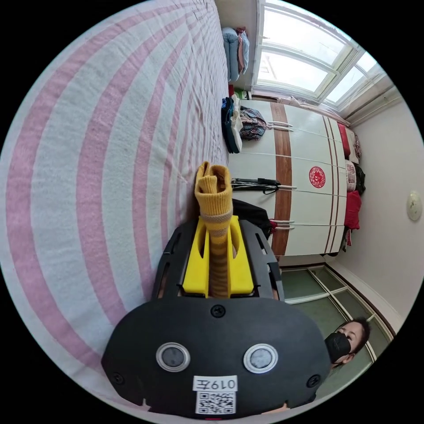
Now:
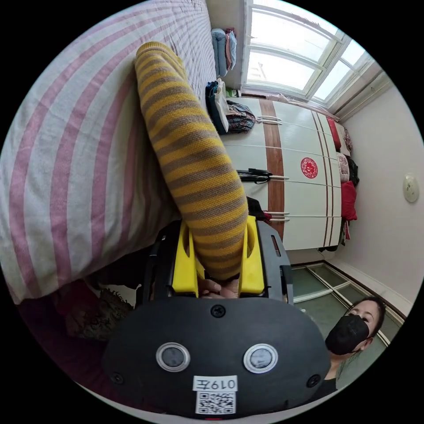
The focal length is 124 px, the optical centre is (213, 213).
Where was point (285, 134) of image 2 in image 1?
[295, 141]
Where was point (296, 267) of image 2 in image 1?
[297, 268]
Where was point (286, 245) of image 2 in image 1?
[289, 251]
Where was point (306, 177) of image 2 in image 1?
[314, 187]
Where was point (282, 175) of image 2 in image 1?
[290, 184]
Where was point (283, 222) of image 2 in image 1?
[288, 230]
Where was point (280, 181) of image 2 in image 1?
[287, 191]
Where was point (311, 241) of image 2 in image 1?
[312, 248]
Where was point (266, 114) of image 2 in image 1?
[278, 120]
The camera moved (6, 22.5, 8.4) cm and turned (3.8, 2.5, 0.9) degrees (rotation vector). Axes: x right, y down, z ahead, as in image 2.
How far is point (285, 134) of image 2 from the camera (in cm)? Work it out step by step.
In image 1: (295, 141)
Lens distortion: too large to triangulate
Depth ≈ 157.6 cm
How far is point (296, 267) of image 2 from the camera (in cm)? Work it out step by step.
In image 1: (297, 268)
Lens distortion: too large to triangulate
Depth ≈ 240.2 cm
